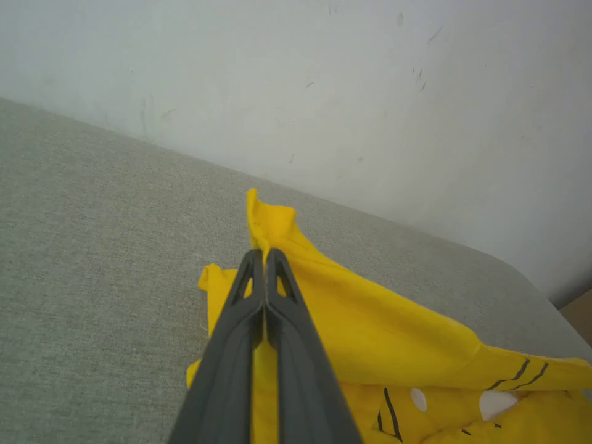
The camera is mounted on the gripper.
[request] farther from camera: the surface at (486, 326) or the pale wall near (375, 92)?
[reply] The pale wall near (375, 92) is more distant.
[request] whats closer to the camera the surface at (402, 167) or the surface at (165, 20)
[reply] The surface at (165, 20) is nearer.
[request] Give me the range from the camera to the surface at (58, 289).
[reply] It's about 7.1 in away.
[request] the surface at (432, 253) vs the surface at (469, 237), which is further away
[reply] My answer is the surface at (469, 237).
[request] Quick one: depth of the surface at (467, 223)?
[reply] The depth is 29.5 in.
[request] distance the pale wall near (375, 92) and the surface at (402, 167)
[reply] Around 6.7 in, point to point.
